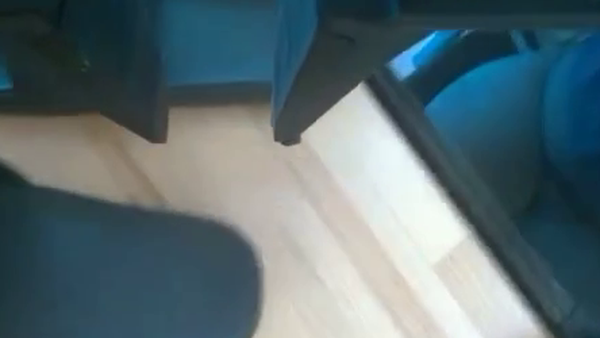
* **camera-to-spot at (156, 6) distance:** 26.0 cm
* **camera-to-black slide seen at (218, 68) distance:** 26.0 cm
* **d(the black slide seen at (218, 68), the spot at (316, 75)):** 20.5 cm
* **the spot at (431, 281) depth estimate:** 30.0 cm
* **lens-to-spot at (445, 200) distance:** 32.8 cm
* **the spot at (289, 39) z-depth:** 7.6 cm
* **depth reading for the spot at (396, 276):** 29.1 cm
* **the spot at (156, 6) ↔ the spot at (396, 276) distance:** 22.7 cm
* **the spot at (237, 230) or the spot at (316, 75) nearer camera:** the spot at (316, 75)
